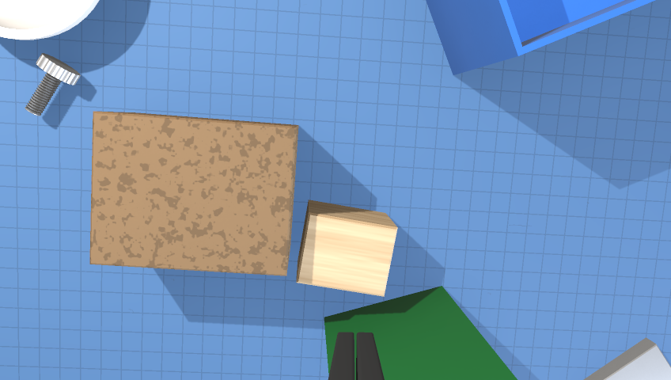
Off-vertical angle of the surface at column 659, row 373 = 90 degrees
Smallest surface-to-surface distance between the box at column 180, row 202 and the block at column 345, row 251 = 0.005 metres
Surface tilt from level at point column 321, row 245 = 0 degrees
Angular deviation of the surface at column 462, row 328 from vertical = 0 degrees
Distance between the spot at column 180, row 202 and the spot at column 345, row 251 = 0.077 metres
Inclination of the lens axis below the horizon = 82 degrees
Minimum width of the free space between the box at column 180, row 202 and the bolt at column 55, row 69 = 0.029 metres
